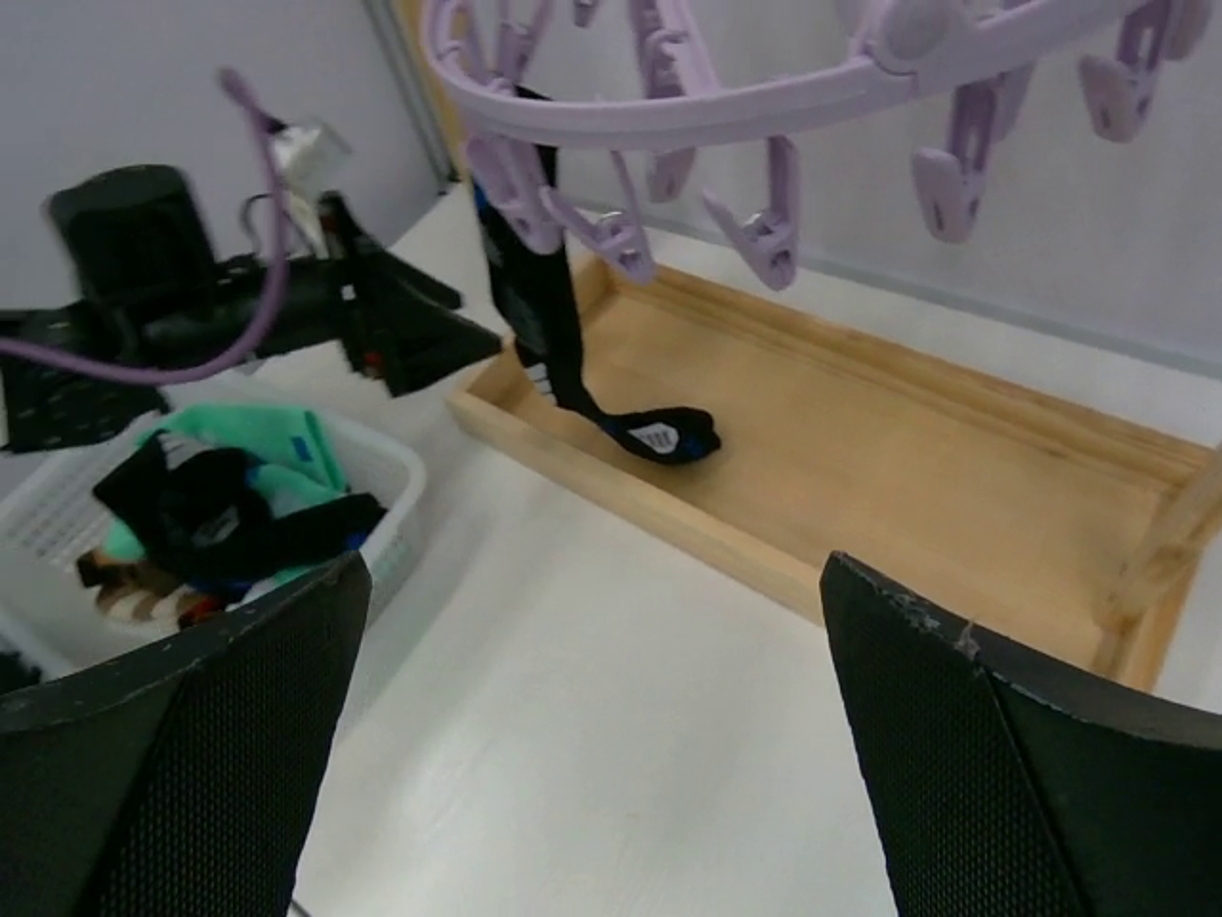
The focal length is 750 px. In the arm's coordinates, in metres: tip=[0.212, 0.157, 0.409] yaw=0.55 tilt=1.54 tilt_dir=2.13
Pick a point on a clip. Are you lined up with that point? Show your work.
Clip: pixel (766, 239)
Going straight down, the gripper lands at: (710, 890)
Gap right in the image: about 0.054 m
Gap up in the image: about 0.159 m
Image right, in the arm's axes = (cos(yaw), sin(yaw)) = (cos(0.55), sin(0.55)) = (0.853, 0.523)
Image up, in the arm's axes = (-sin(yaw), cos(yaw)) = (-0.523, 0.853)
Move = gap right * image right + gap up * image up = 0.054 * (0.853, 0.523) + 0.159 * (-0.523, 0.853) = (-0.037, 0.164) m
Target = tip + move = (0.212, 0.157) + (-0.037, 0.164) = (0.175, 0.321) m
Distance to move = sqrt((-0.037)^2 + 0.164^2) = 0.168 m
Lined up (within 0.02 m)? 0.168 >= 0.02, so no
